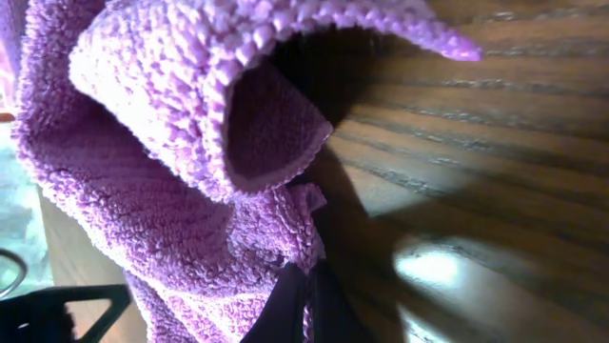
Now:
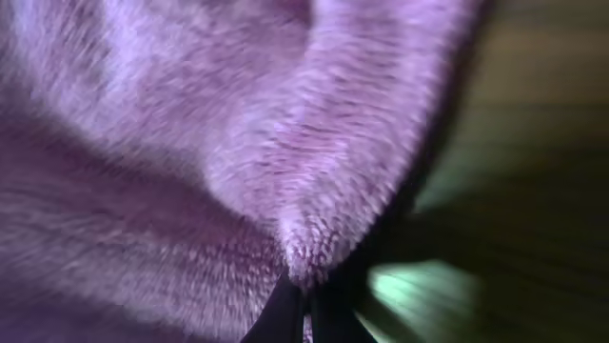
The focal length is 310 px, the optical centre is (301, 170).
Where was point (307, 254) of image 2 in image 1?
moved
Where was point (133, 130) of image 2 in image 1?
[162, 303]
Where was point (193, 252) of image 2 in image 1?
out of view
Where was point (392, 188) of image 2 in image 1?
out of view
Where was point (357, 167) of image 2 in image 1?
out of view
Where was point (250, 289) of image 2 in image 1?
out of view
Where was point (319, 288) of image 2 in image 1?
on the gripper
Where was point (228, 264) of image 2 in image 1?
out of view
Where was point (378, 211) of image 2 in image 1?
out of view
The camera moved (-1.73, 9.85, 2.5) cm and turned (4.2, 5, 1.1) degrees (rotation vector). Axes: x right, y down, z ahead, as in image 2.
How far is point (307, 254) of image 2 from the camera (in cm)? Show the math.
Same point in image 1: it moved, so can't triangulate
Estimated depth ≈ 9.2 cm
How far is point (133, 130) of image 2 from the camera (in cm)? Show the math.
Same point in image 1: (162, 303)
Lens distortion: small
Without the rotation = (162, 303) rotated by (-4.2, -5, -1.1) degrees = (125, 341)
Disparity in y = 341 - 130 = 211 px
Pixels from centre = 341 - 170 = 171 px
Depth = (focal length × move down - pixels from centre × move ahead) / disparity = (310 × 9.85 - 171 × 2.5) / 211 = (3053.5 - 427.5) / 211 = 2626 / 211 = 12.4 cm
